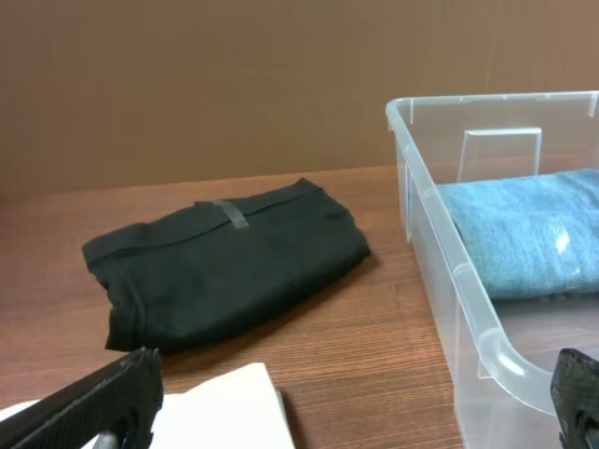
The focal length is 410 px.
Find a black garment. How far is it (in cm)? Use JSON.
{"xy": [202, 275], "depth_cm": 34.4}
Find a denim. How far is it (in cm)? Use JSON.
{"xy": [568, 231], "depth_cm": 34.5}
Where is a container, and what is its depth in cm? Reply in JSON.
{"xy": [477, 137], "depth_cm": 46.6}
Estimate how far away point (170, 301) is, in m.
0.31
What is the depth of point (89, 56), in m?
0.50
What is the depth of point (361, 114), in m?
0.58
